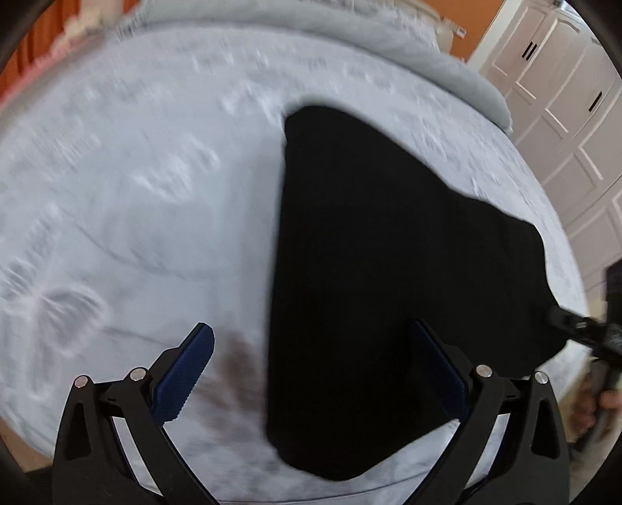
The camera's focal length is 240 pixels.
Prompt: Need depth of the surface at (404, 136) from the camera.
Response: 30.2cm

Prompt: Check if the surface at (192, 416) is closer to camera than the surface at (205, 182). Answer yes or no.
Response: Yes

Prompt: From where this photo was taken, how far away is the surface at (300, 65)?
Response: 35.7cm

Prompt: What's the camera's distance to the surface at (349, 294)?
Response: 12.3cm

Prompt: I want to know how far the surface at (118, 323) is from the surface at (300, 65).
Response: 48.3cm

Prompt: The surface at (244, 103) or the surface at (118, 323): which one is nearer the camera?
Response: The surface at (118, 323)

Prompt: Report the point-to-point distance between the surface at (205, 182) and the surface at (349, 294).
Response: 14.3cm

